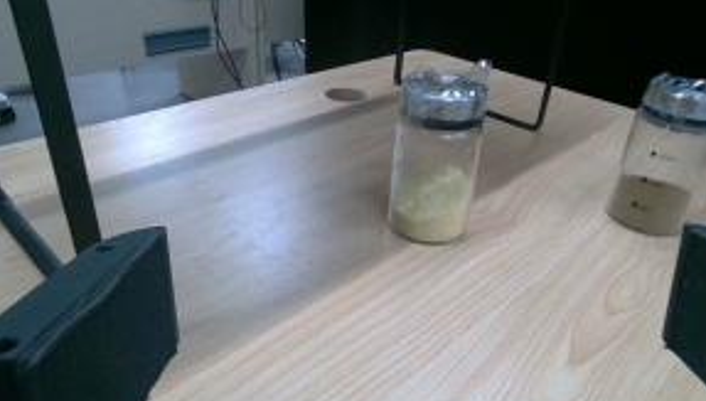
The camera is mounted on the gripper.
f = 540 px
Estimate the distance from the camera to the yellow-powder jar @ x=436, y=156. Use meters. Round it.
0.38 m
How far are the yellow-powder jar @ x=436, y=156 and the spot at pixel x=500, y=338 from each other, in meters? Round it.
0.13 m
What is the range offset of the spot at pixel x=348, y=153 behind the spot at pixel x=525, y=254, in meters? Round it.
0.15 m
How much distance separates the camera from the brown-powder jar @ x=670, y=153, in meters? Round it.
0.42 m
